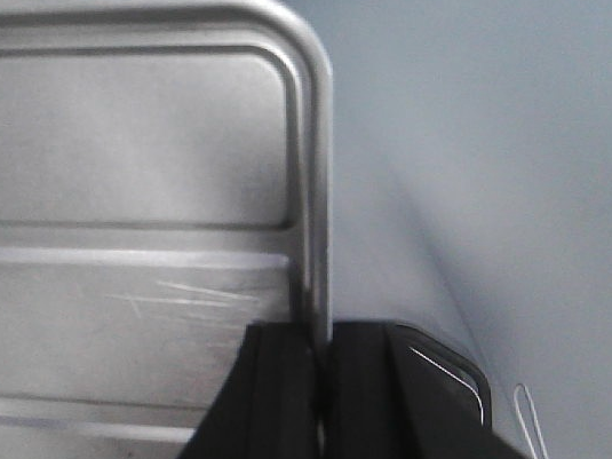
For the spot at pixel (x=465, y=421) and the spot at pixel (x=312, y=324), which is farther from the camera?
Answer: spot at pixel (x=312, y=324)
How far does the camera sit from the spot at pixel (x=381, y=432), in millimetres? Leave out the unit.
Answer: 81
Let me know the depth of the spot at pixel (x=158, y=139). Give it in millimetres. Leave out the unit.
Answer: 112
Who's farther from the camera here, the spot at pixel (x=304, y=127) or the spot at pixel (x=36, y=370)?
Answer: spot at pixel (x=36, y=370)
Need depth of the spot at pixel (x=197, y=408) from the camera. Give it in millimetres. Leave out the unit.
Answer: 142
What's the 3D distance the spot at pixel (x=381, y=432) to the spot at pixel (x=158, y=139), in millimetres? Leave out the unit.
Answer: 68
I need the actual distance from the spot at pixel (x=312, y=324) to the spot at pixel (x=304, y=127), not the on-screen one. Give it in millimetres. Leave out the unit.
Answer: 38
